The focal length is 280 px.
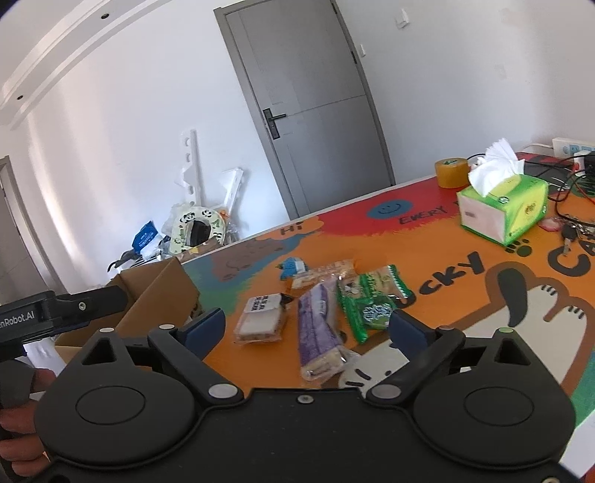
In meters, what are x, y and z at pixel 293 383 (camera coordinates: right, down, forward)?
(-0.012, 0.136, 0.250)

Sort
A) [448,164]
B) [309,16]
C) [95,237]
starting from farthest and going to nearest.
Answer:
[95,237] > [309,16] > [448,164]

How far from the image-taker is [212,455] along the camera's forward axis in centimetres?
3.7

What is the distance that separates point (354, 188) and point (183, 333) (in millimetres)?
2104

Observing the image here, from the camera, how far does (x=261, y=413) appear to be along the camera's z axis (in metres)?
0.050

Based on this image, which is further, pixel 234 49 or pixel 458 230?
pixel 234 49

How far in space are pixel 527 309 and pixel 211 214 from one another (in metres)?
1.748

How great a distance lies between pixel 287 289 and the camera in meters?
0.381

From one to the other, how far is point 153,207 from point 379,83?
190.7 cm

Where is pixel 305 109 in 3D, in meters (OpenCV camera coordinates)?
(-0.004, -0.974, 1.832)

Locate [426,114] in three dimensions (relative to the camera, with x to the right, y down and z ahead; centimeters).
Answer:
(60.9, -66.0, 120.1)

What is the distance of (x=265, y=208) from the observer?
2081 mm

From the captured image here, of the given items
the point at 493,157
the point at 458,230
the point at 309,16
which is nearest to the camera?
the point at 493,157

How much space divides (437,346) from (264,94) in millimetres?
2040

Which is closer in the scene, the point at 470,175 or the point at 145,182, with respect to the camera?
the point at 470,175

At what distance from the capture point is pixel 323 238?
20.86 inches

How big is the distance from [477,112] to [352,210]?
2.368 feet

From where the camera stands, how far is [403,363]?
9.00 inches

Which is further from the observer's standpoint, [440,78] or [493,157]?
[440,78]

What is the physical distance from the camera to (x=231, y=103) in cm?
175.7

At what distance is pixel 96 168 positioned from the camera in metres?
1.779

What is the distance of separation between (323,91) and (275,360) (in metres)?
1.951

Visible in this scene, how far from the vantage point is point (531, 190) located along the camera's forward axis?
292 millimetres
